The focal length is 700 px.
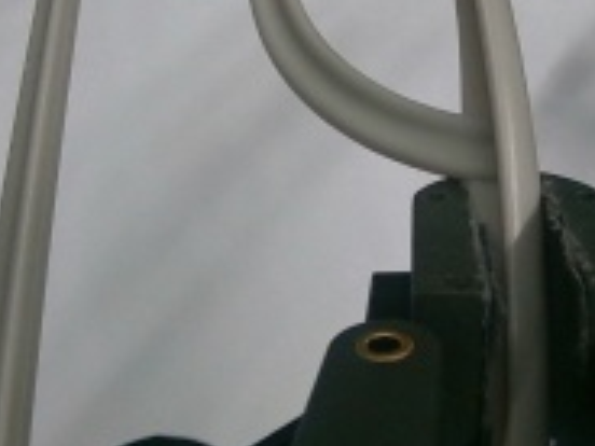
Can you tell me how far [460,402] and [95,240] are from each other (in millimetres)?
243

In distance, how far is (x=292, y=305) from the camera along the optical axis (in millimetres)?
290

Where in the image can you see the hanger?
(493, 75)

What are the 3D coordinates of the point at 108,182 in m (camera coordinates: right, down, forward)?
(-0.076, -0.017, 0.315)

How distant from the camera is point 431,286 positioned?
78mm

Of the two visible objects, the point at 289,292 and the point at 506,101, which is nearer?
the point at 506,101

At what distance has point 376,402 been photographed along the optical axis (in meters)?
0.063

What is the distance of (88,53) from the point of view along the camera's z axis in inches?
13.86

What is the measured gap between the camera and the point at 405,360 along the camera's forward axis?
0.068 meters

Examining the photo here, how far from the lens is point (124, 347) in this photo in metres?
0.277

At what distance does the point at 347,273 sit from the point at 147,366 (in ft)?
0.277

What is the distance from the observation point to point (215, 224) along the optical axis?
0.308 meters

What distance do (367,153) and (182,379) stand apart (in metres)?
0.131

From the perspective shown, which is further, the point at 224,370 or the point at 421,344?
the point at 224,370

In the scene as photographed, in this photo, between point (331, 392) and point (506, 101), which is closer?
point (331, 392)

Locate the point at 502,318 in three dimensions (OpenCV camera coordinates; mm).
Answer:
(28, 13, 94)

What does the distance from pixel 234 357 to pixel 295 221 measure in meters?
0.065

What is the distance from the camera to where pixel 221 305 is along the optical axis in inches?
11.34
